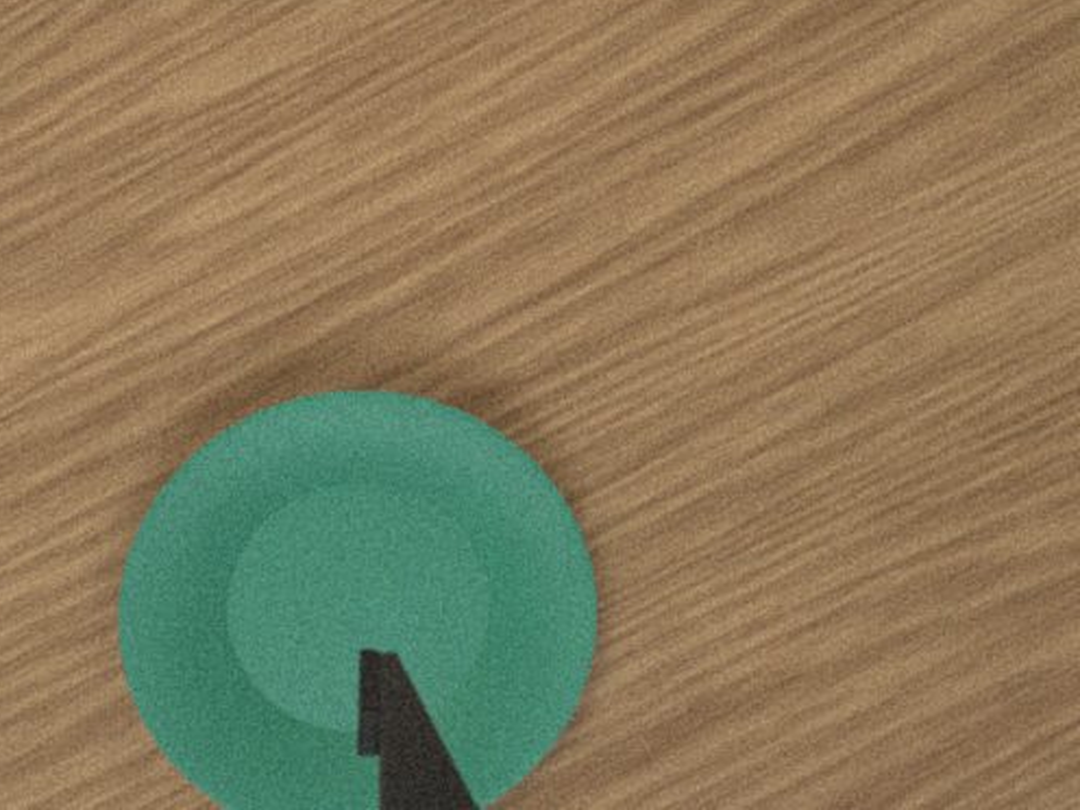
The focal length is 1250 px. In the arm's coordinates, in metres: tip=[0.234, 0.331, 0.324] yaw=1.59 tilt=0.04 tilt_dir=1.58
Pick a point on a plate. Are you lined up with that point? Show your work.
Plate: at (340, 573)
Spot straight below the gripper: (239, 311)
Gap right in the image: about 0.035 m
Gap up in the image: about -0.088 m
Image right, in the arm's axes = (cos(yaw), sin(yaw)) = (cos(1.59), sin(1.59)) = (-0.019, 1.000)
Image up, in the arm's axes = (-sin(yaw), cos(yaw)) = (-1.000, -0.019)
Move = gap right * image right + gap up * image up = 0.035 * (-0.019, 1.000) + (-0.088) * (-1.000, -0.019) = (0.087, 0.037) m
Goal = tip + move = (0.234, 0.331) + (0.087, 0.037) = (0.321, 0.368) m
Distance to move = sqrt(0.087^2 + 0.037^2) = 0.095 m
Lined up (within 0.02 m)? 0.095 >= 0.02, so no
